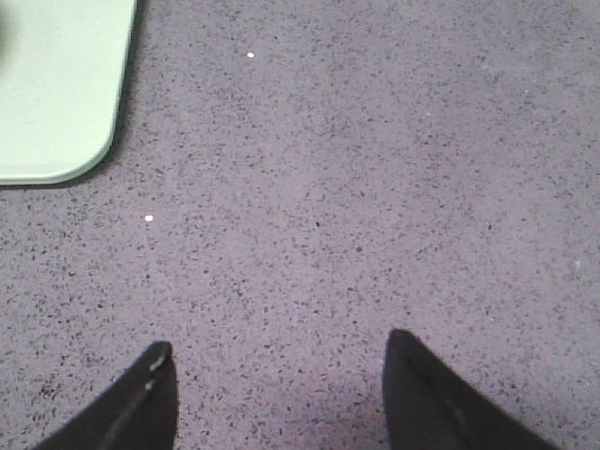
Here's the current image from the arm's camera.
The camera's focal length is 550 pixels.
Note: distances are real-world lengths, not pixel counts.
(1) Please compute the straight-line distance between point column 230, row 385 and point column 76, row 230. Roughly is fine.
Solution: 0.12 meters
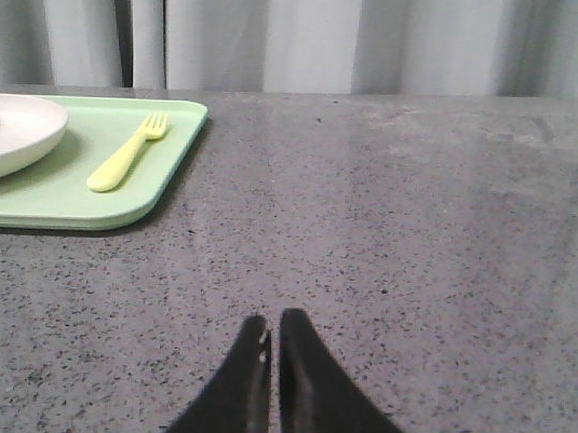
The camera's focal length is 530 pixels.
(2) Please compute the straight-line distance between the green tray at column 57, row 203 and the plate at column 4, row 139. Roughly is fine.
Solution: 0.14 meters
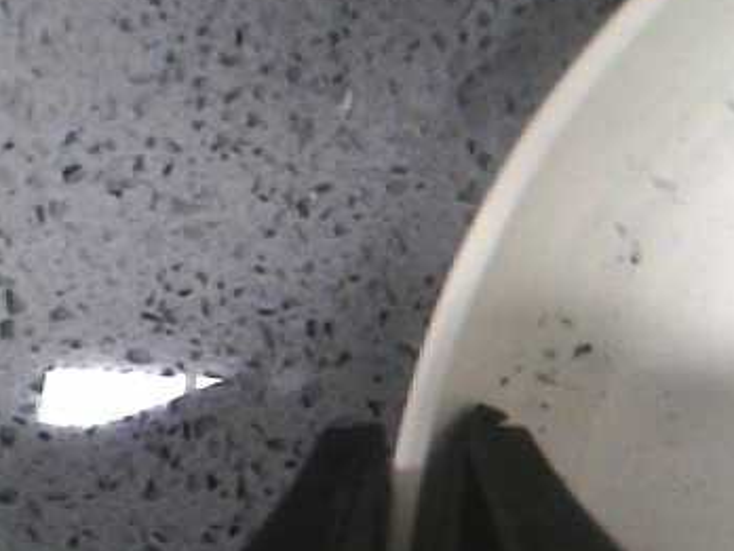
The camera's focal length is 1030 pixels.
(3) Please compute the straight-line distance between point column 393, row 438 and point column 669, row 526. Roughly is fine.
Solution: 0.04 meters
